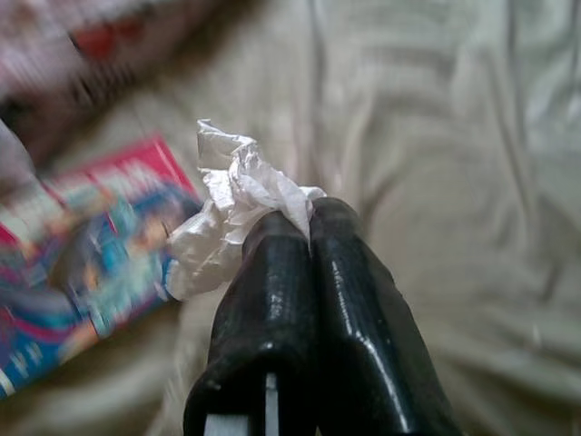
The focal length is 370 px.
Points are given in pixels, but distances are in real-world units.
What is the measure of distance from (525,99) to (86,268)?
0.457 m

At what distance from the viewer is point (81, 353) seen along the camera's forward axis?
0.923ft

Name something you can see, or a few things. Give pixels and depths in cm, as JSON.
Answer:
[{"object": "crumpled plastic wrapper", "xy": [239, 213], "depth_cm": 10.6}, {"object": "comic book", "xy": [86, 260], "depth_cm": 30.1}]

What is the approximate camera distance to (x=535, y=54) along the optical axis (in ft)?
1.360

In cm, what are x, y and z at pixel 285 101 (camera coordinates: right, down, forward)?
(-0.5, -12.0, 38.6)

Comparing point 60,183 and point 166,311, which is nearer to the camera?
point 166,311

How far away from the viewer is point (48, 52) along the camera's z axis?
33.7cm

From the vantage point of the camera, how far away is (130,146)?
1.185ft

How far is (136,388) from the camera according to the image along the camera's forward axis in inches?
10.84

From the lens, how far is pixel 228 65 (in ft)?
1.334

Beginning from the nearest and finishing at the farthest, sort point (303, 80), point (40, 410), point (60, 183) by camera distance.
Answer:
1. point (40, 410)
2. point (60, 183)
3. point (303, 80)

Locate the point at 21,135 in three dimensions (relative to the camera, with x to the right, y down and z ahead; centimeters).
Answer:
(-25.1, -7.5, 34.1)

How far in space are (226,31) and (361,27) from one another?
15.9 cm

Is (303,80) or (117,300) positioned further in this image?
(303,80)

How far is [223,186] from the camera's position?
0.119 meters

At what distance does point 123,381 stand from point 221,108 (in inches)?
10.44

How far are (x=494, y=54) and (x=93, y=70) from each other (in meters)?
0.427

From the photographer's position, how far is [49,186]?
33.1cm
